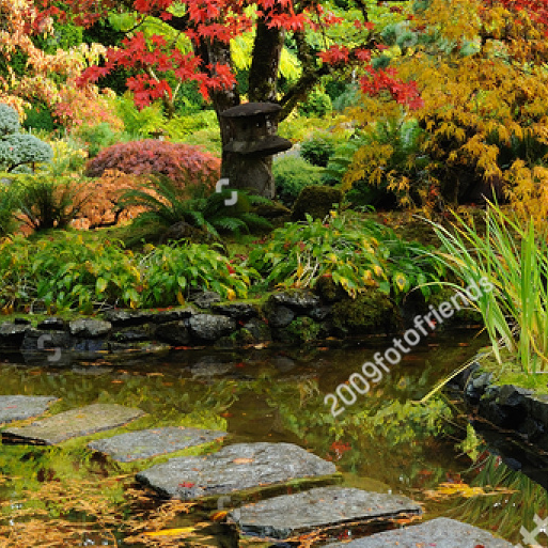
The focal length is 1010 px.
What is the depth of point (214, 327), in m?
7.160
